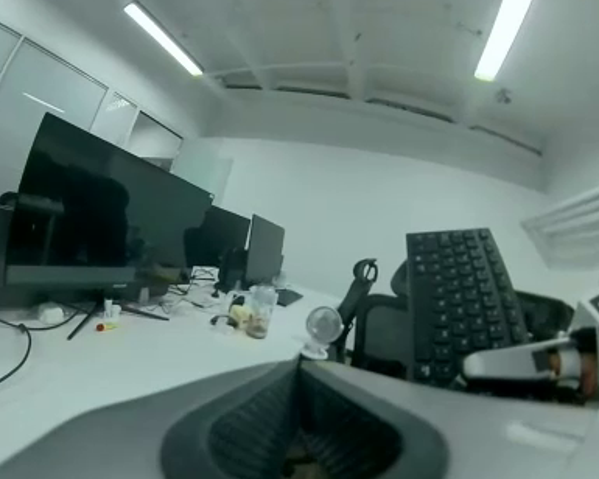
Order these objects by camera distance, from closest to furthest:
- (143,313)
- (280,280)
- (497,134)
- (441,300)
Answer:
(441,300), (143,313), (280,280), (497,134)

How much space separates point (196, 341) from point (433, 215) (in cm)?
308.1

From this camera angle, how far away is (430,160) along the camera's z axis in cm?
294.6

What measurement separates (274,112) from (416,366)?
398.7cm

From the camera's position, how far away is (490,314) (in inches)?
8.58

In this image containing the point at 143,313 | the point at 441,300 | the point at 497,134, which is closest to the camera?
the point at 441,300

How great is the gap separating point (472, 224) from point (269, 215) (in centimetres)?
274.3

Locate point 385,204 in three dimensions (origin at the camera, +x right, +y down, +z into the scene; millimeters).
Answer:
(1124, -463, 2969)

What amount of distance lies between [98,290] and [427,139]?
3.800 meters

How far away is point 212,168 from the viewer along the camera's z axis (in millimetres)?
3399

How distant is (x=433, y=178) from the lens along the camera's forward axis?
2.904 meters

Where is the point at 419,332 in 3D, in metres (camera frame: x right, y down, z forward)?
(0.135, 0.103, 0.237)

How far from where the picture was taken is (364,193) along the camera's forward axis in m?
3.037

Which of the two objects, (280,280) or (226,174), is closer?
(280,280)

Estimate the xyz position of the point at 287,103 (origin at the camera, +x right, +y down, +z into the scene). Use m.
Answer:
(-0.190, -2.214, 3.495)

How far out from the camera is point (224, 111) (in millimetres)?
3700

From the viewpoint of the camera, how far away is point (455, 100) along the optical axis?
274.7 cm

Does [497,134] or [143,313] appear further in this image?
[497,134]

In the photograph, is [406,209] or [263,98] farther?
[263,98]

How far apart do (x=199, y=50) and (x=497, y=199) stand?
480.7 centimetres

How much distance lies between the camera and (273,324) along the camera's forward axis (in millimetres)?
978

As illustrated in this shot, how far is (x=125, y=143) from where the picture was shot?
259.7 cm

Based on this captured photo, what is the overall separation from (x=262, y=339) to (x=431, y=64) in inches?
131.88
